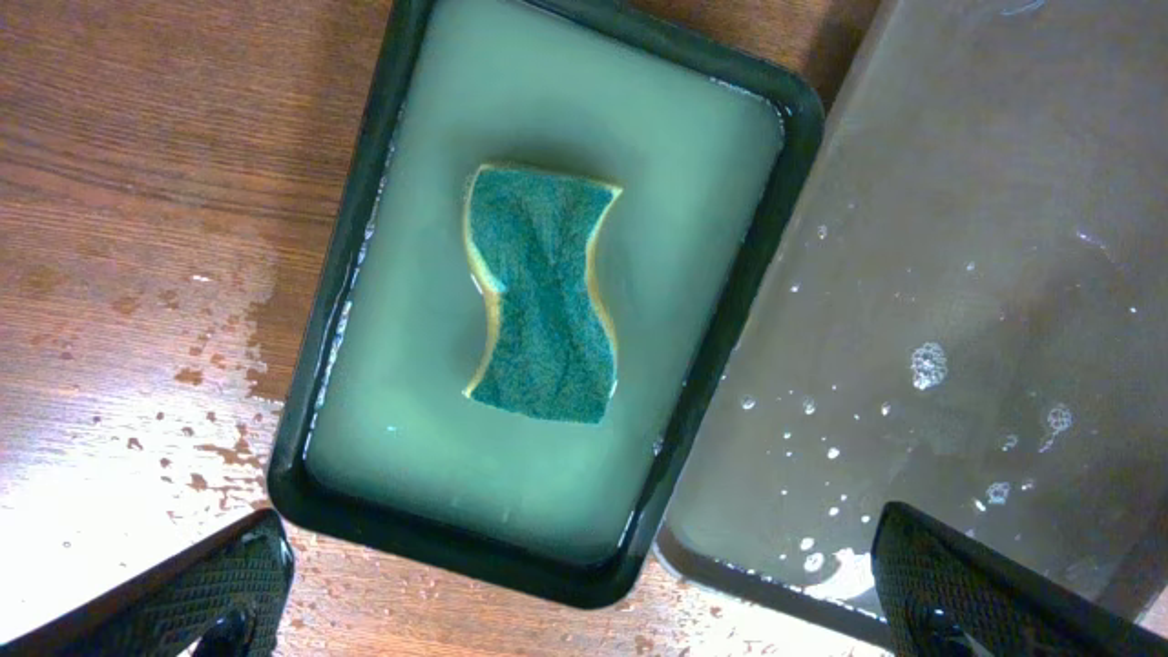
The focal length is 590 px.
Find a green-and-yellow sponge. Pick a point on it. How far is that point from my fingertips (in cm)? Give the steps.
Where the fingertips would meet: pixel (580, 539), depth ~ 9.5 cm
Green-and-yellow sponge: pixel (537, 210), depth ~ 26.7 cm
Forward = object depth - fingertip depth = 26.7 - 9.5 = 17.2 cm
Right of the fingertips ~ -2.1 cm
Down from the fingertips ~ -8.7 cm
Distance = sqrt(forward**2 + right**2 + down**2) = sqrt(17.2**2 + (-2.1)**2 + (-8.7)**2) = 19.4 cm
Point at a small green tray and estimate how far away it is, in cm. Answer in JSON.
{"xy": [590, 586], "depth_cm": 32.3}
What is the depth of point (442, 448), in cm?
31.4
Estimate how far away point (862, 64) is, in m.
0.289
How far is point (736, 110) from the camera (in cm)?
28.7
